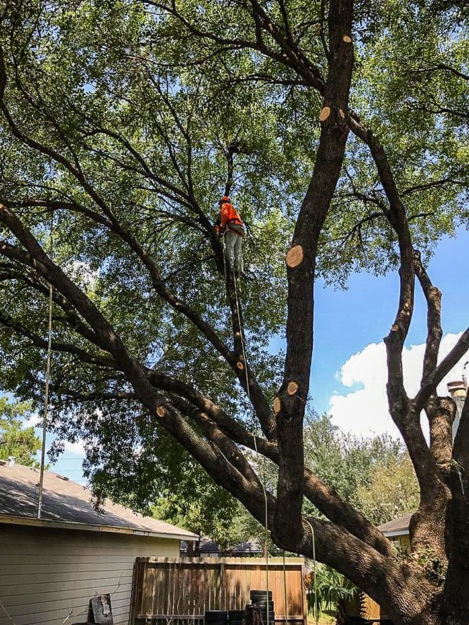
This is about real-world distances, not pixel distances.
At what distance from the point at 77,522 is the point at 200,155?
21.1 ft

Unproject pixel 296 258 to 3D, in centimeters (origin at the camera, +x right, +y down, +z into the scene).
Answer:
(49, -42, 423)

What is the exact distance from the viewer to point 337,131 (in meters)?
4.35

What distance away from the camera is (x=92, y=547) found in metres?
10.5

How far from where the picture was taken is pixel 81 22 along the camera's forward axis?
7309mm

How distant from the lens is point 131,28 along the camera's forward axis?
7324 millimetres

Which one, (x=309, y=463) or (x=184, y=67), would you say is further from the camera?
(x=309, y=463)

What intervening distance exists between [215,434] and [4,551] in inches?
150

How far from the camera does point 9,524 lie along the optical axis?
7.29 metres

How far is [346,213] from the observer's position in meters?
9.54

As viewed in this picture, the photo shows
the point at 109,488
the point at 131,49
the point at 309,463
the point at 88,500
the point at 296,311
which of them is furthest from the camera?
the point at 309,463

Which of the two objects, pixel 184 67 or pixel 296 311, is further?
pixel 184 67

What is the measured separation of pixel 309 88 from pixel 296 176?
5.05 feet

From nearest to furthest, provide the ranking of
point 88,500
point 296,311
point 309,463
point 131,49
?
point 296,311 → point 131,49 → point 88,500 → point 309,463

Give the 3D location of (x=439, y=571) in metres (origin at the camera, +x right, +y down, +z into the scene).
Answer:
(1.91, 2.41, 5.02)

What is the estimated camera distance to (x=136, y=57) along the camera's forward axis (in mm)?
7469

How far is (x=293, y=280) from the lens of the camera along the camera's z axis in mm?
4230

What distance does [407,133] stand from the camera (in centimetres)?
836

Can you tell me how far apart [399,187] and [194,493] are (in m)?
6.17

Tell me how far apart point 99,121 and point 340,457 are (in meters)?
22.0

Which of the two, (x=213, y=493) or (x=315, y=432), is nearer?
(x=213, y=493)

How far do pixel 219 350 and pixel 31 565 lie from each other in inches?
175

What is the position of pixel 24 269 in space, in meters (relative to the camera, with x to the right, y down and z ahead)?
(-3.03, -0.62, 7.77)
